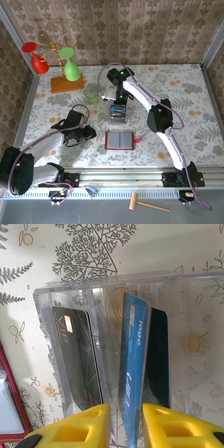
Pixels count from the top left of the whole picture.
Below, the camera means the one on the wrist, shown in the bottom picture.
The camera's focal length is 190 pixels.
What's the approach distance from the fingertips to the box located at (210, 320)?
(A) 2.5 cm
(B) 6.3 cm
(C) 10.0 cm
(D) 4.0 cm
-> (B)
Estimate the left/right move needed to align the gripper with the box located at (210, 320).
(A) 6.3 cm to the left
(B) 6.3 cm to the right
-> (B)
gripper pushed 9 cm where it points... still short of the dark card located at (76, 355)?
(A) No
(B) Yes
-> (A)
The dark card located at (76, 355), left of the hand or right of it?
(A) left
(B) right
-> (A)
